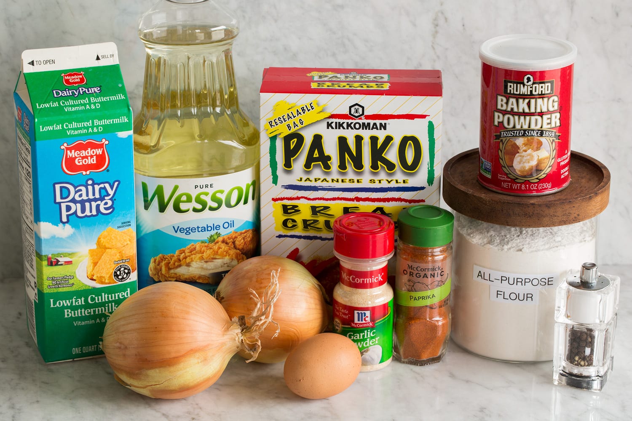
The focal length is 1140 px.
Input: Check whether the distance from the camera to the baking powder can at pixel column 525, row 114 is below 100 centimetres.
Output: yes
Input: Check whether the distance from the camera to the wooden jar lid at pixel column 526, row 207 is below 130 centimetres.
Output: yes
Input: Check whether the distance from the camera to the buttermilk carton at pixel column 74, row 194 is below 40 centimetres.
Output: no
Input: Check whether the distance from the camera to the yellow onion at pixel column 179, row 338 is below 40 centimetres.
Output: no
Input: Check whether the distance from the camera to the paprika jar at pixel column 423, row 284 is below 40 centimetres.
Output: no
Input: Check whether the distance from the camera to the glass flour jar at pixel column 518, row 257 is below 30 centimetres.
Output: no
